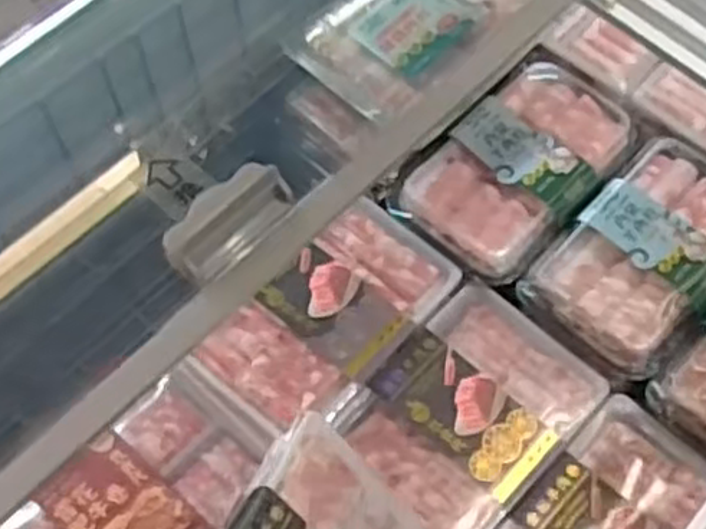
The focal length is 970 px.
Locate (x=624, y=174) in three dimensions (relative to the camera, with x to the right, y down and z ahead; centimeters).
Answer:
(27.3, -9.0, 96.4)

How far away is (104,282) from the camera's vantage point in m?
1.007

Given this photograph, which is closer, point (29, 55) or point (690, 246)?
point (29, 55)

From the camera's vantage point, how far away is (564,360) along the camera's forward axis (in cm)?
89.6

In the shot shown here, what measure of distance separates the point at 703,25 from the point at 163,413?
59.1cm

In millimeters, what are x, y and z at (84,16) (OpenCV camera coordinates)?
(-214, -197, 795)

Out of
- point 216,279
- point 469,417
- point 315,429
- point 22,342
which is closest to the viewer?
point 216,279

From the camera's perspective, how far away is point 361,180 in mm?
641

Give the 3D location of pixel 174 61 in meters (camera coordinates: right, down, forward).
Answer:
(-0.164, -0.187, 0.913)

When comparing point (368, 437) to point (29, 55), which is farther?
point (368, 437)

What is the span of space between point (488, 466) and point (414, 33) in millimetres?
422

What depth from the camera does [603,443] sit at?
849 millimetres

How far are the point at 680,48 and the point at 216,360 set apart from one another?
18.38 inches

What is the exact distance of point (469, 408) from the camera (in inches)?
33.59

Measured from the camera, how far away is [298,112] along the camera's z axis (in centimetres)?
101.8

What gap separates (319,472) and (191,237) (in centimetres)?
23.5

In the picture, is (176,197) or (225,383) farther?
(225,383)

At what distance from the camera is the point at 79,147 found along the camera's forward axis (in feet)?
2.923

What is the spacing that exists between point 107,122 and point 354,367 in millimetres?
314

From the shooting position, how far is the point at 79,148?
2.923 feet

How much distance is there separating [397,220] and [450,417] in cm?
20.6

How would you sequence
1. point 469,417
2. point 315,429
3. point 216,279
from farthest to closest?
1. point 469,417
2. point 315,429
3. point 216,279

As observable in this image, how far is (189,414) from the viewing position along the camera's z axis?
36.92 inches
